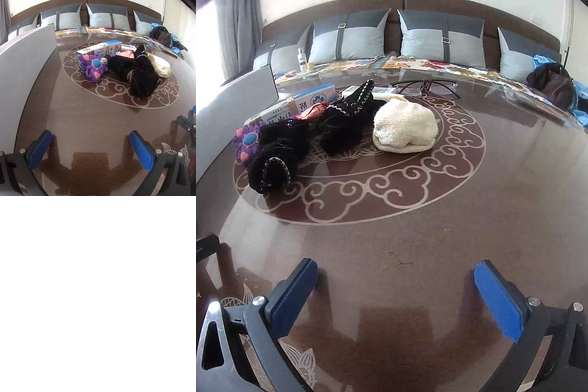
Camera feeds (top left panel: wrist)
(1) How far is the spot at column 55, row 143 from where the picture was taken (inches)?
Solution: 3.9in
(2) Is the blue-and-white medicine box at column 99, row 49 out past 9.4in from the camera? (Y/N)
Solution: N
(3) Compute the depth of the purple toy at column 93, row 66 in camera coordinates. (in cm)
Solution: 15.8cm
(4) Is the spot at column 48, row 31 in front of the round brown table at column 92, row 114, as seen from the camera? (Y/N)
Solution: N
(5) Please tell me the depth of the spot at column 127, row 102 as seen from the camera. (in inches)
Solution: 5.8in
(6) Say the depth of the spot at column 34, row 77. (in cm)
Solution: 16.1cm
